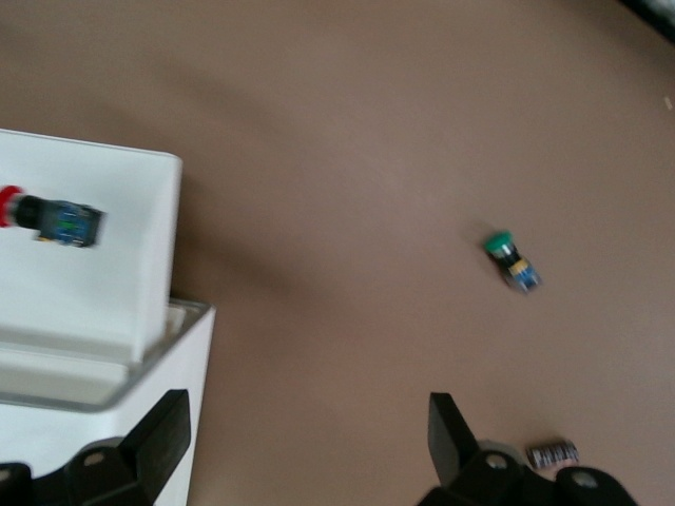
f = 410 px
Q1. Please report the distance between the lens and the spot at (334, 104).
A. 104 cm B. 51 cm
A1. B

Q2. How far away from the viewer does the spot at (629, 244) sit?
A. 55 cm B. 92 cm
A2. A

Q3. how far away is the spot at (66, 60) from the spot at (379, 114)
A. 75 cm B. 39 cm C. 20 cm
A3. B

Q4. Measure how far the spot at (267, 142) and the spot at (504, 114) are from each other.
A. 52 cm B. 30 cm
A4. B

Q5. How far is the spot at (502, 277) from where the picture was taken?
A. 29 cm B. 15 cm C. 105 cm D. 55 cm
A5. D

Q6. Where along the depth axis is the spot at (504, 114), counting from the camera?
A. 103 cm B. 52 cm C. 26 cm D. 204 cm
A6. B

